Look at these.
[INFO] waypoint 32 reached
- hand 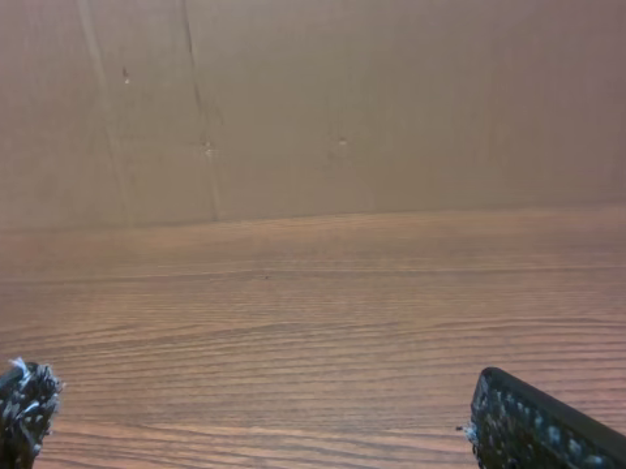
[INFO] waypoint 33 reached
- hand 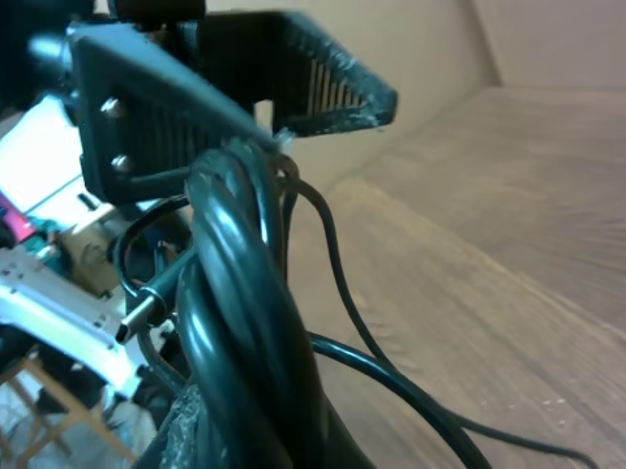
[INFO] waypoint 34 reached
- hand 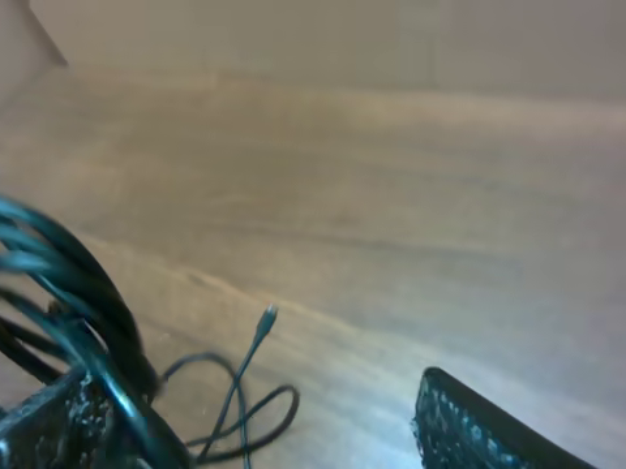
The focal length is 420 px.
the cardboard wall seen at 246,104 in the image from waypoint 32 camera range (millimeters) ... 574
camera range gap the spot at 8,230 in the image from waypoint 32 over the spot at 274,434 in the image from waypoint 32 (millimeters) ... 363
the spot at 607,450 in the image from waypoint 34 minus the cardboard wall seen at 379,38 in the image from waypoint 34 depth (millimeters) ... -264
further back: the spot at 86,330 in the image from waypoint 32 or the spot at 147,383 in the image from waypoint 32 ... spot at 86,330 in the image from waypoint 32
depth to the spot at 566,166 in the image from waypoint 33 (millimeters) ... 637
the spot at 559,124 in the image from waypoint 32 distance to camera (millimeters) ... 581
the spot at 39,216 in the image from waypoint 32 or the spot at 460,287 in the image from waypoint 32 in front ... spot at 460,287 in the image from waypoint 32
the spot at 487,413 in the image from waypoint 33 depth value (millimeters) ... 398
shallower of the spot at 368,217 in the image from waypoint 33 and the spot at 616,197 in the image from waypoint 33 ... spot at 616,197 in the image from waypoint 33
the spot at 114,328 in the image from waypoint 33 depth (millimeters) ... 400
